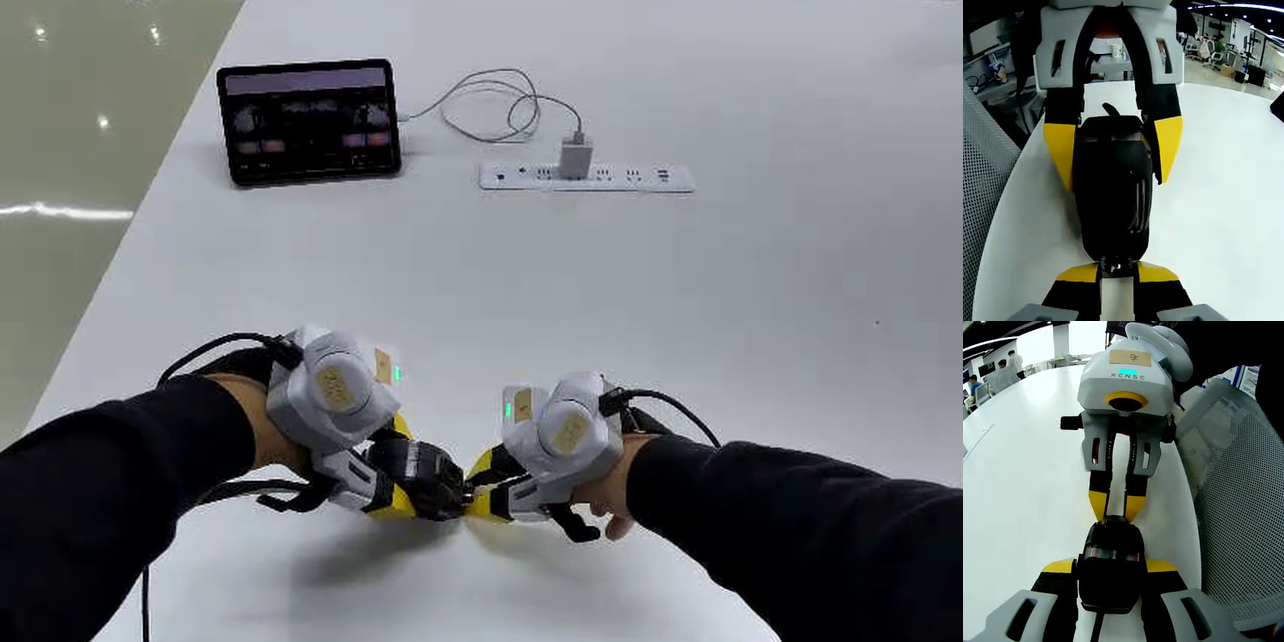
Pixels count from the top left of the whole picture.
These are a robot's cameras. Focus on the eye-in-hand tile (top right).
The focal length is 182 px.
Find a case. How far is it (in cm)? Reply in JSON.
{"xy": [1114, 183], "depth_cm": 9.1}
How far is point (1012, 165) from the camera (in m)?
0.226
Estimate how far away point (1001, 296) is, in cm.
10.4
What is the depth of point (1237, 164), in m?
0.194
